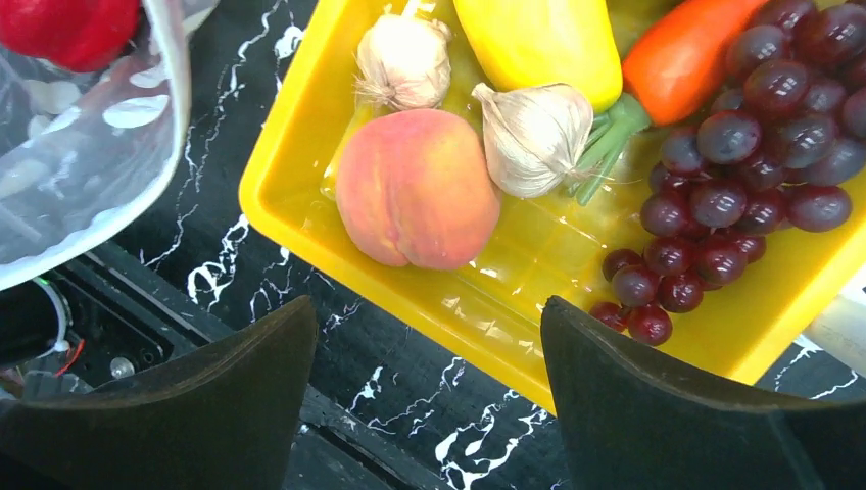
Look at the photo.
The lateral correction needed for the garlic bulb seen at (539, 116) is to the right.
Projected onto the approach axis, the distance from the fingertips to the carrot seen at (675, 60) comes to 0.103m.
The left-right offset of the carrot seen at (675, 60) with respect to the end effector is 0.115m right.
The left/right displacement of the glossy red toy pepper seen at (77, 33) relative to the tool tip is 0.183m left.
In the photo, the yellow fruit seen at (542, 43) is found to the right of the gripper.
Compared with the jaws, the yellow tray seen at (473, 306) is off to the right.
